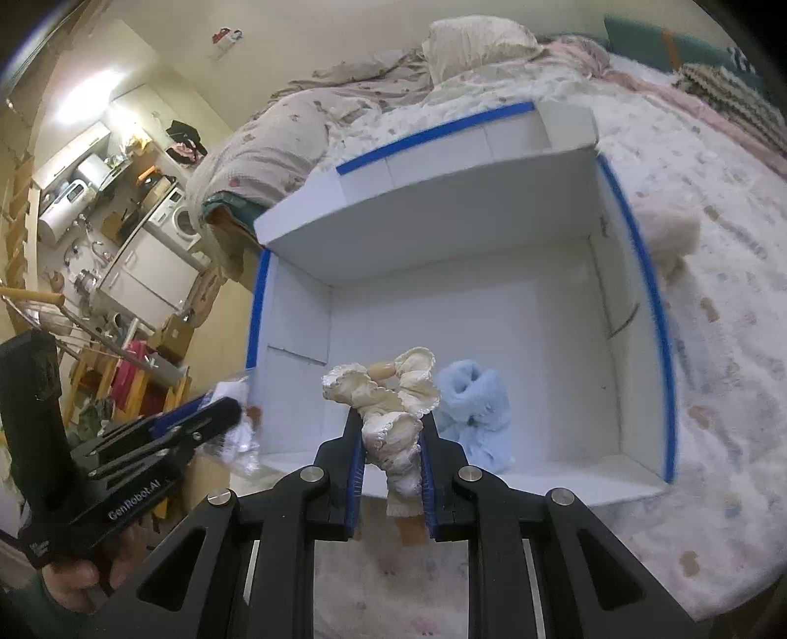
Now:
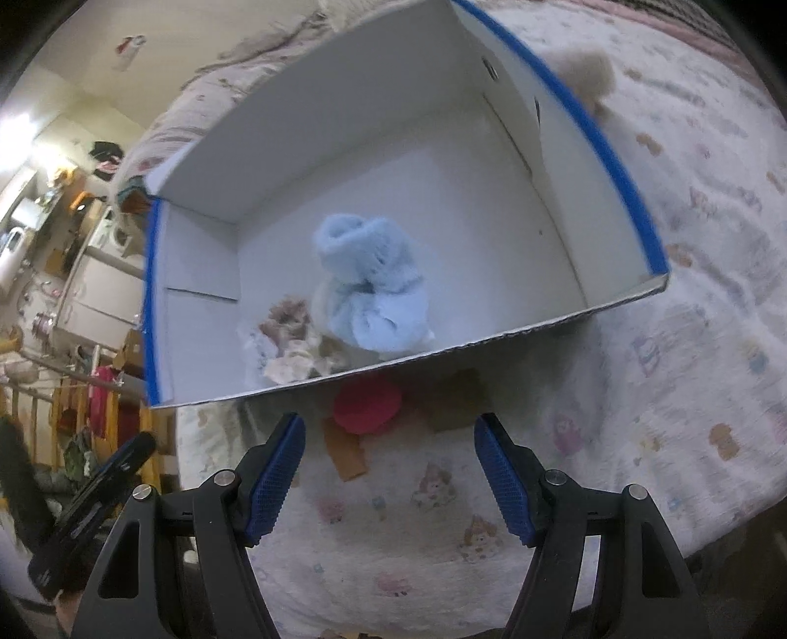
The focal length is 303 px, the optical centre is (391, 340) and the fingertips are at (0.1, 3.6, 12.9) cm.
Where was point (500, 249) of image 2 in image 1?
[570, 398]
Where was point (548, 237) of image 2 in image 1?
[608, 393]
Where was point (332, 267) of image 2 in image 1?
[452, 413]
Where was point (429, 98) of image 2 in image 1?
[542, 233]
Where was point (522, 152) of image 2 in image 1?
[608, 309]
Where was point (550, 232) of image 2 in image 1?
[611, 390]
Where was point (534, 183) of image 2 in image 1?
[611, 344]
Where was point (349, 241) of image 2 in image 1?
[471, 398]
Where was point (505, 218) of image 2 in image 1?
[580, 371]
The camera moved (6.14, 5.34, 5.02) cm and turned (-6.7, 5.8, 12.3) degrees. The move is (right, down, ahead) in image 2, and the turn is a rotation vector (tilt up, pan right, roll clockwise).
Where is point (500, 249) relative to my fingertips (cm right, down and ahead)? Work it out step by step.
Match in image 1: (570, 398)
Lens distortion: too large to triangulate
Estimated depth ≈ 20.0 cm
Right of the camera ≈ 7.8 cm
Down from the camera ≈ -6.5 cm
From the fingertips = (right, down, depth) − fingertips = (7.8, -6.5, 20.0) − (0.1, 3.6, 12.9) = (7.7, -10.1, 7.1) cm
Would the fingertips close on that exact spot? no
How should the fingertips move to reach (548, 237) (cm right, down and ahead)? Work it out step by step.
Match in image 1: (608, 393)
Lens distortion: too large to triangulate
Estimated depth ≈ 18.5 cm
Right of the camera ≈ 11.1 cm
Down from the camera ≈ -7.4 cm
From the fingertips = (right, down, depth) − fingertips = (11.1, -7.4, 18.5) − (0.1, 3.6, 12.9) = (11.0, -11.0, 5.6) cm
Would the fingertips close on that exact spot? no
